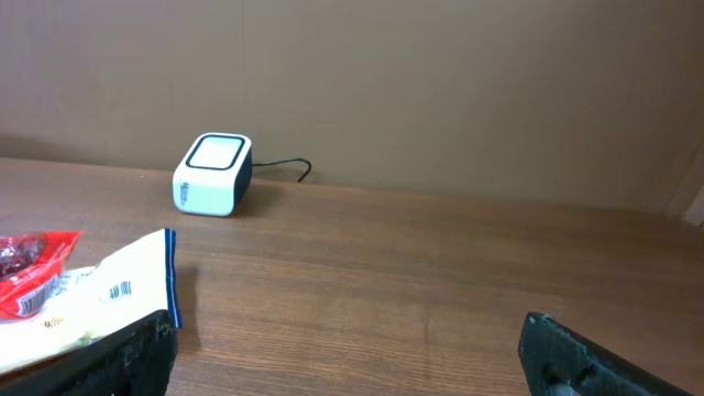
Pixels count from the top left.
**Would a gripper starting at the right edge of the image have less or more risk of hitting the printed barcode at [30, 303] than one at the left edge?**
Less

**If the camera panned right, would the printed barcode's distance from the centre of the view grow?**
Yes

